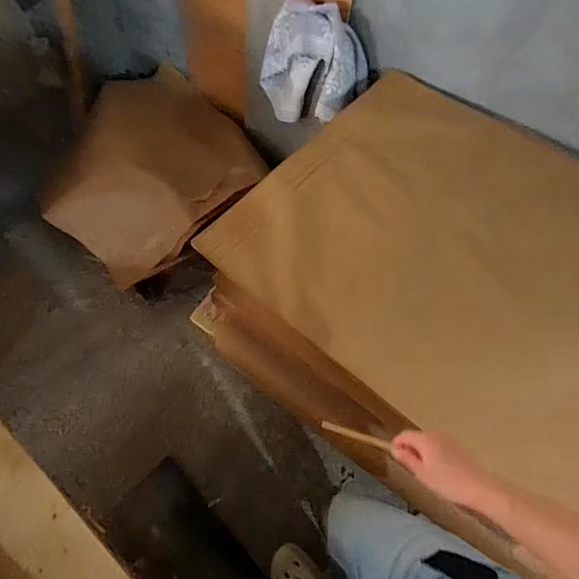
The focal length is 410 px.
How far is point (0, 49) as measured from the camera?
120.8cm

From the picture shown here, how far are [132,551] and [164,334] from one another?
0.631 metres

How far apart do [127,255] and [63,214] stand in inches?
10.47

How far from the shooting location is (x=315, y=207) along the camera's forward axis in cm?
91.4

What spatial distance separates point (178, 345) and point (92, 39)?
3.732 feet

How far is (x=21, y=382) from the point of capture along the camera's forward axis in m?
1.371

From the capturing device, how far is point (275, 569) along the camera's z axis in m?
1.120

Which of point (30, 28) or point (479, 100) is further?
point (30, 28)

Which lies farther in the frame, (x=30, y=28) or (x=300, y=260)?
(x=30, y=28)

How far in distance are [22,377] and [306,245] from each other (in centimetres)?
114.2

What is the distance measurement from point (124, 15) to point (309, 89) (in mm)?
853

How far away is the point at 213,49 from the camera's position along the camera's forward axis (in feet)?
4.706

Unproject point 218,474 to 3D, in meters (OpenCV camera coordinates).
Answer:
(-0.223, 0.574, 1.283)

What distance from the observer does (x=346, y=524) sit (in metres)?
0.726

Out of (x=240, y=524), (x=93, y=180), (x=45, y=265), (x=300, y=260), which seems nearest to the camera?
(x=300, y=260)

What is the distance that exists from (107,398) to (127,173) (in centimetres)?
74.5

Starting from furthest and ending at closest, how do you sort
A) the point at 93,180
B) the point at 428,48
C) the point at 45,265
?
the point at 45,265 > the point at 93,180 > the point at 428,48

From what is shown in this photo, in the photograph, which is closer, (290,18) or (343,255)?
(343,255)

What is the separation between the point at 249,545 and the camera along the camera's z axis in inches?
47.62

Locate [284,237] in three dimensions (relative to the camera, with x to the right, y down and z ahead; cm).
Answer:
(-1.2, -11.2, 88.5)

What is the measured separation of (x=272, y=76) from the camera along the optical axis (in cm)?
117.7

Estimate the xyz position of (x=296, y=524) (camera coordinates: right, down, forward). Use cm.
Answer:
(1.8, 69.3, 122.9)

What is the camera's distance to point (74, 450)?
1.270 metres
